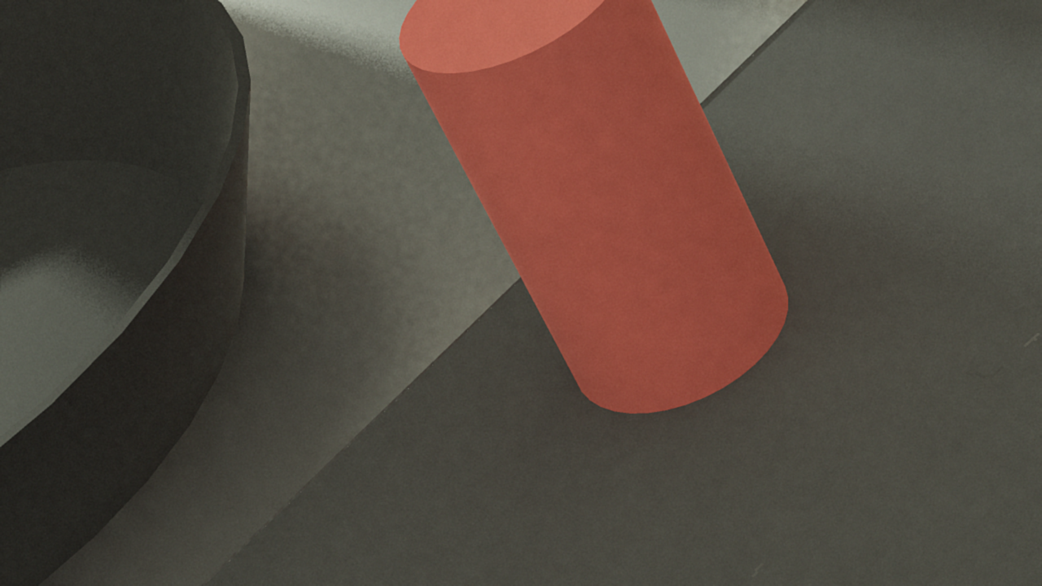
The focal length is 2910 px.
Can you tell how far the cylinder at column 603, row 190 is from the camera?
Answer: It's about 52.6 centimetres away.
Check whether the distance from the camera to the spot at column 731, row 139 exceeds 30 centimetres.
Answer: Yes.
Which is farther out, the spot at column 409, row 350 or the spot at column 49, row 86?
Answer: The spot at column 49, row 86 is more distant.
